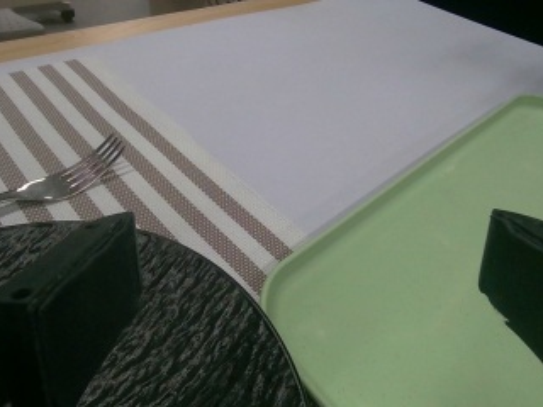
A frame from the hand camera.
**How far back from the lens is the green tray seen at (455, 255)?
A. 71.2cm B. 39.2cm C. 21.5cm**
C.

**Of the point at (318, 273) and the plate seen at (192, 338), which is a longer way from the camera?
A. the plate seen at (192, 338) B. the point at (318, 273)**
B.

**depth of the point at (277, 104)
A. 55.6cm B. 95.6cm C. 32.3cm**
C.

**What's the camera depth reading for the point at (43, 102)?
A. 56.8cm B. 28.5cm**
B.

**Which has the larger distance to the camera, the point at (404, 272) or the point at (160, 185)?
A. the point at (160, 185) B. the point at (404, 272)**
A.

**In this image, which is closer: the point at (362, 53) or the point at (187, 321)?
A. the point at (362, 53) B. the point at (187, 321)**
B.

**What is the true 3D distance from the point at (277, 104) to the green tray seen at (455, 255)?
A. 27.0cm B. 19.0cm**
B.

